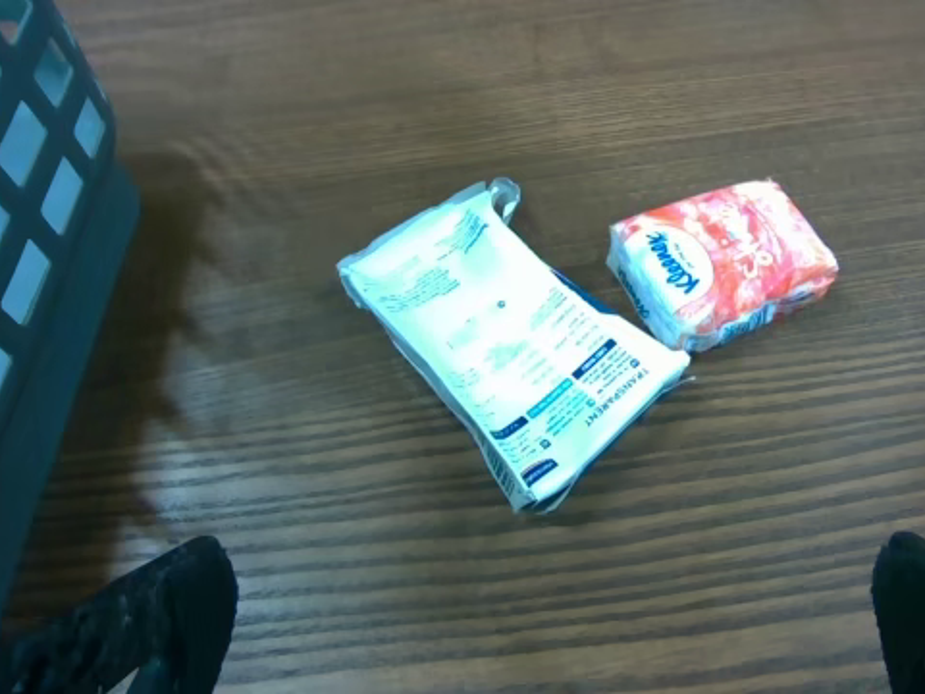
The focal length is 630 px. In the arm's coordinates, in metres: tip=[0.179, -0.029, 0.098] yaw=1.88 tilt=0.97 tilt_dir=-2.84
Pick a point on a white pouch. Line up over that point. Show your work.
White pouch: at (538, 365)
Where the gripper would land: (550, 638)
Gap right in the picture ~ -0.005 m
Gap up in the picture ~ 0.082 m
Picture right, in the arm's axes = (cos(yaw), sin(yaw)) = (cos(1.88), sin(1.88)) = (-0.304, 0.953)
Picture up, in the arm's axes = (-sin(yaw), cos(yaw)) = (-0.953, -0.304)
Move = gap right * picture right + gap up * picture up = -0.005 * (-0.304, 0.953) + 0.082 * (-0.953, -0.304) = (-0.077, -0.030) m
Goal = tip + move = (0.179, -0.029) + (-0.077, -0.030) = (0.102, -0.059) m
Distance to move = sqrt((-0.077)**2 + (-0.030)**2) = 0.083 m
Lined up before moving (within 0.02 m)? 0.083 >= 0.02, so no
